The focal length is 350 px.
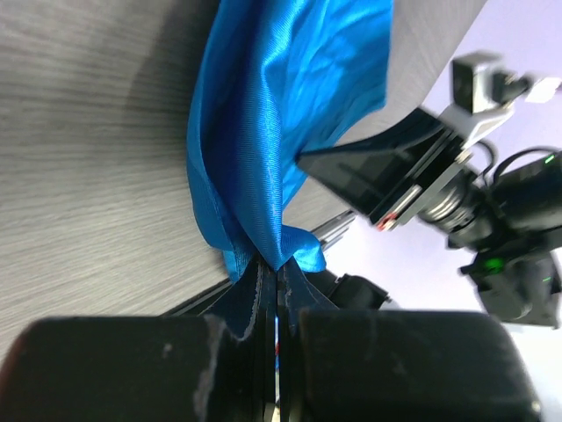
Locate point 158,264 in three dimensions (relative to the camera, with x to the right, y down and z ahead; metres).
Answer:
(-0.078, 0.033, 0.219)

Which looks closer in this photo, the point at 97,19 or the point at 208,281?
the point at 97,19

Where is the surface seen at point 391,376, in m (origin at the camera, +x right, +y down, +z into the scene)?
(0.010, 0.014, 0.030)

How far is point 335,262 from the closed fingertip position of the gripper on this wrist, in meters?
0.77

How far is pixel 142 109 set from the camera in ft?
0.45

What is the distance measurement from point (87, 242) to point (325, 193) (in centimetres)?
35.3

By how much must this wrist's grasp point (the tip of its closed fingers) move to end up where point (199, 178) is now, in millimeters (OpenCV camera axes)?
(-33, -33, 4)

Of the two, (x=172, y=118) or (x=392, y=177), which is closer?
(x=172, y=118)

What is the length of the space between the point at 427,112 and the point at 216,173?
0.707ft

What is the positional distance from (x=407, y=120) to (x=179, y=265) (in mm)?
224

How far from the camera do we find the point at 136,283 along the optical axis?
21.0 cm

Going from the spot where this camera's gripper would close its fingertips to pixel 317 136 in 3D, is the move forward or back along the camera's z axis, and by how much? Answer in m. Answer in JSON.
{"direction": "forward", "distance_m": 0.141}

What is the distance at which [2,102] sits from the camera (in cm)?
9.6

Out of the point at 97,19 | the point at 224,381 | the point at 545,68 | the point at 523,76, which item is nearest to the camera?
the point at 224,381

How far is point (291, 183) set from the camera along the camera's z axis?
0.32 m

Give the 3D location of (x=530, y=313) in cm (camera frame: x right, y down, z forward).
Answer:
(23.5, 9.5, 32.2)

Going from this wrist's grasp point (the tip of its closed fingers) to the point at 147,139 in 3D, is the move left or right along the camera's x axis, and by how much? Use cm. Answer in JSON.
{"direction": "left", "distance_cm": 5.5}

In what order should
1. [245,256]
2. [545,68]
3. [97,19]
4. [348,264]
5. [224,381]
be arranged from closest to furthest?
[224,381] → [97,19] → [245,256] → [545,68] → [348,264]

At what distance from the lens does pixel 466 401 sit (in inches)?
1.13

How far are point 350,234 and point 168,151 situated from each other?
0.74 meters

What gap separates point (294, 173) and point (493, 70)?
17.2 centimetres

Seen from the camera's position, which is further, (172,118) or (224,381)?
(172,118)

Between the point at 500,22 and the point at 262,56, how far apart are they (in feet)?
2.32

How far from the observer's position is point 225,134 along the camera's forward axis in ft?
0.49

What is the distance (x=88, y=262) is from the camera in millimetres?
164

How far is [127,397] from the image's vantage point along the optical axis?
2.9 cm

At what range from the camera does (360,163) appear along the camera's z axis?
29.1 centimetres
